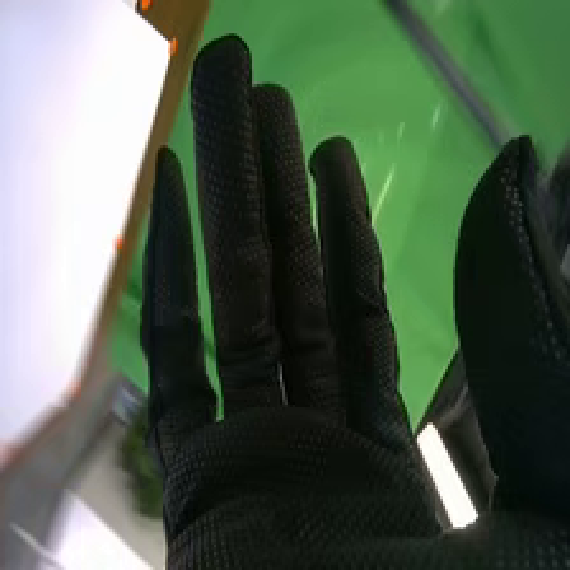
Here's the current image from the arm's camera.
The distance from the camera to the point at (522, 24) is 107.8 cm.
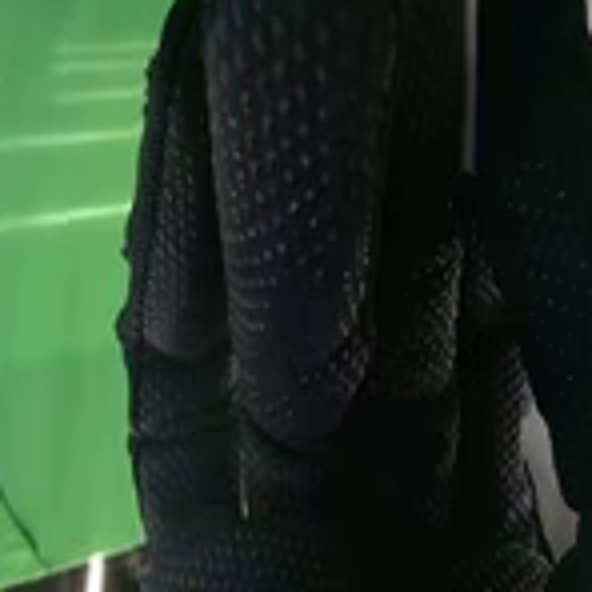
The distance from the camera to the point at (26, 522) is 131.0 cm.
